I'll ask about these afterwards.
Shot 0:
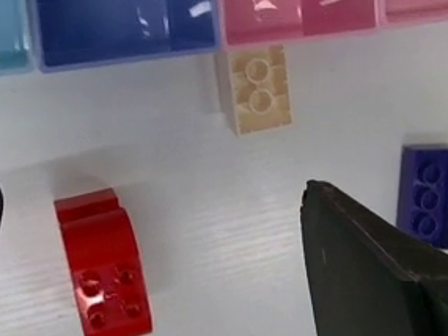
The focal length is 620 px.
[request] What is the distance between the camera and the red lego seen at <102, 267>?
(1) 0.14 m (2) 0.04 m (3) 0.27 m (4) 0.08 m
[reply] 3
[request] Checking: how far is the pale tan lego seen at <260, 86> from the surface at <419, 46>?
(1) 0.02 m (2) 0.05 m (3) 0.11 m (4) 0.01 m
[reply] 3
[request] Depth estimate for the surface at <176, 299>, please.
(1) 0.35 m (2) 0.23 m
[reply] 1
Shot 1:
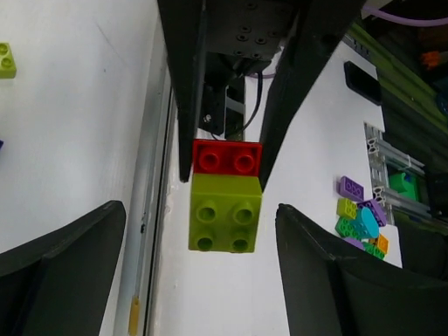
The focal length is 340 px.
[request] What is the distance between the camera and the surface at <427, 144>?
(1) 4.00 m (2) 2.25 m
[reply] 1
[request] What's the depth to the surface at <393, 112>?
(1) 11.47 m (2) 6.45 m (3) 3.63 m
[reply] 3
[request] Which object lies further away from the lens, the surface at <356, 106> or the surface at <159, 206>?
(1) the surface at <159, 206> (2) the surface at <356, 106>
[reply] 2
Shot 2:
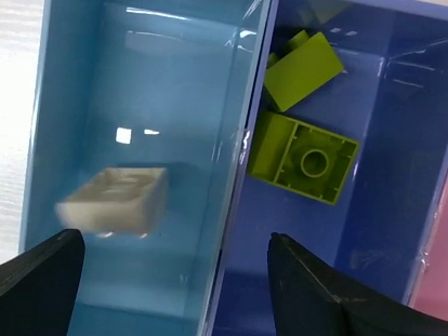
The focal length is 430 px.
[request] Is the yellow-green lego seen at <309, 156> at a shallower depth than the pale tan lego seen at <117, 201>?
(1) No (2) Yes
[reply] 1
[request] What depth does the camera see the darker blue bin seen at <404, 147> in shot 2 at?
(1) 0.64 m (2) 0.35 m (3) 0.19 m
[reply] 3
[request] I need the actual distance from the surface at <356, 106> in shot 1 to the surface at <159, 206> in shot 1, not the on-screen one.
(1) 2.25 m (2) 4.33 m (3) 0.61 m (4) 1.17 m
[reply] 3
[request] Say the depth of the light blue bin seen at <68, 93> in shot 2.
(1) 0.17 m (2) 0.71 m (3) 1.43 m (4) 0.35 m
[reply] 1
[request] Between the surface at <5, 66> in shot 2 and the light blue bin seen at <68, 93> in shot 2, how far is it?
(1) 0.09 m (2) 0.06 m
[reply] 2
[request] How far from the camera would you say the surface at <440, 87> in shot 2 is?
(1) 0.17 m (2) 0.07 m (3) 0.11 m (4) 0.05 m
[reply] 1
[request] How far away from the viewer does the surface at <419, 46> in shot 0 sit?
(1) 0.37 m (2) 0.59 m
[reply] 1
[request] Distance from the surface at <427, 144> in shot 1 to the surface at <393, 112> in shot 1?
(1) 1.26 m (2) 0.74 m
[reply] 2
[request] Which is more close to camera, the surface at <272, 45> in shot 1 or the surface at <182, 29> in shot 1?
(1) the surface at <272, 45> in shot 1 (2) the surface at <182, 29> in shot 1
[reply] 2
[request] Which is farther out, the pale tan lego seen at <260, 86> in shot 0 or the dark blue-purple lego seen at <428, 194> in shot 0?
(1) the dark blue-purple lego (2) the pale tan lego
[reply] 1
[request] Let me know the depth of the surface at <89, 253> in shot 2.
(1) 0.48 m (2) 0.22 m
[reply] 2
